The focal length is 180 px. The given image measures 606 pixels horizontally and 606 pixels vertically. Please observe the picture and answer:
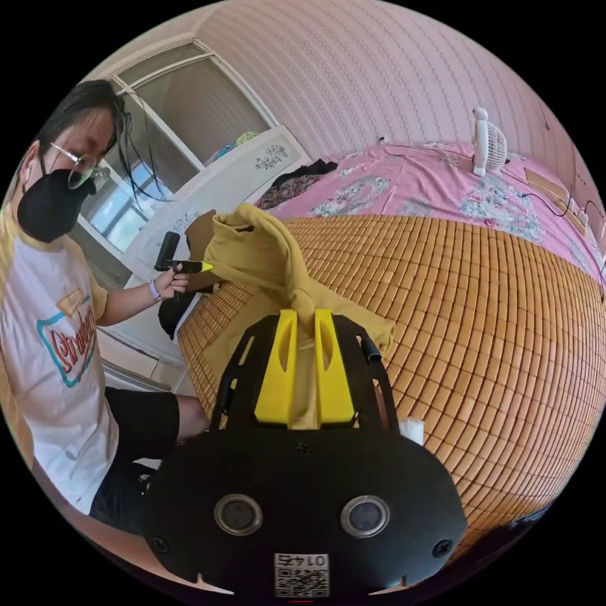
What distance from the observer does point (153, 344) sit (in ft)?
4.17

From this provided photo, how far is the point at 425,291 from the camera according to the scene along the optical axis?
11.46 inches

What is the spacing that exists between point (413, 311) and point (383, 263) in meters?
0.14

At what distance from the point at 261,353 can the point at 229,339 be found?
0.45 metres

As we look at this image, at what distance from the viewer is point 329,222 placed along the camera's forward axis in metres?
0.59

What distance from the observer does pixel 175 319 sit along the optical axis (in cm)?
74.3

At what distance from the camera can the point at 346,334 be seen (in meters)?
0.09

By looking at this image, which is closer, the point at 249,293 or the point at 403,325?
the point at 403,325

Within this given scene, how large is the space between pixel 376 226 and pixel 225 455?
553 mm

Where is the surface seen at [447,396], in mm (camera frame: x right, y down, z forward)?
(210, 130, 188)

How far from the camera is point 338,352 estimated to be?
0.270 feet

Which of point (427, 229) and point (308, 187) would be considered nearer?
point (427, 229)

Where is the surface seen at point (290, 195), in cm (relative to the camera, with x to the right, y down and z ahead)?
(-8.2, -68.0, 94.5)

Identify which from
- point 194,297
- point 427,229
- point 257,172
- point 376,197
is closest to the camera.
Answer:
point 427,229

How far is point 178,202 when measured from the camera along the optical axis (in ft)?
2.89

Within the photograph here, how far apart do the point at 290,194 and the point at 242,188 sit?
481 mm

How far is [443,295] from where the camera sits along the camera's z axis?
270mm

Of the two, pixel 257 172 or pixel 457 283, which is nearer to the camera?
pixel 457 283

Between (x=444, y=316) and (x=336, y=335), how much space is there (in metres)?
0.28

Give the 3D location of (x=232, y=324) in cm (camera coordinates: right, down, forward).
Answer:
(-21.8, 5.2, 51.7)

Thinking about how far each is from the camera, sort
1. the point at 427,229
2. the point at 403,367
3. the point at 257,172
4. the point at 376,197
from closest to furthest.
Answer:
the point at 403,367 → the point at 427,229 → the point at 376,197 → the point at 257,172

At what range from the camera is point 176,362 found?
4.830 ft

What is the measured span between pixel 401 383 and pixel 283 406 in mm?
249
